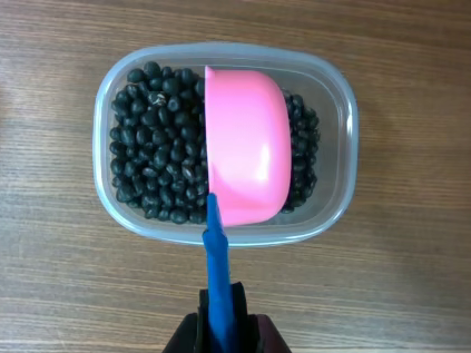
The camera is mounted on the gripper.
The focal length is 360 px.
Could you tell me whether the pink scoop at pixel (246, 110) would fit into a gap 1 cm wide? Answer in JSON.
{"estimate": false}

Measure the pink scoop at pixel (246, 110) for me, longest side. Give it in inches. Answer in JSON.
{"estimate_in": 2.5}

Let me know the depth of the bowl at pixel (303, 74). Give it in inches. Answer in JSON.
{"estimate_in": 8.9}

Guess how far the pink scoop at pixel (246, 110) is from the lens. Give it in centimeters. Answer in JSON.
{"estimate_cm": 13.9}

